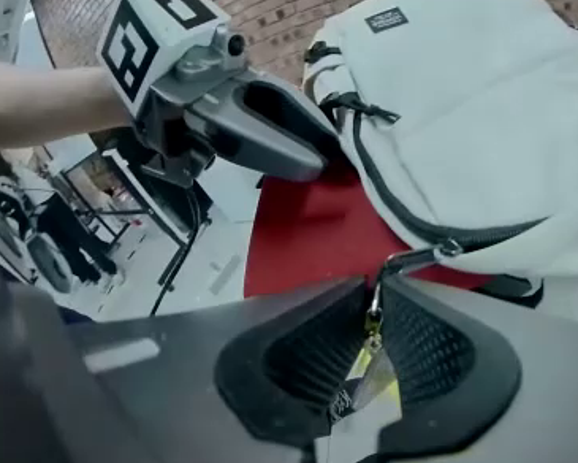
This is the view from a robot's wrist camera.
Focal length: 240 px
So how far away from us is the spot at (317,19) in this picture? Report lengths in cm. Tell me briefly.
About 82.3 cm.

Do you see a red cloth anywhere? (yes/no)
yes

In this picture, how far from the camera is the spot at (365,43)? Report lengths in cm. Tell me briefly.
Estimated at 19.4 cm.

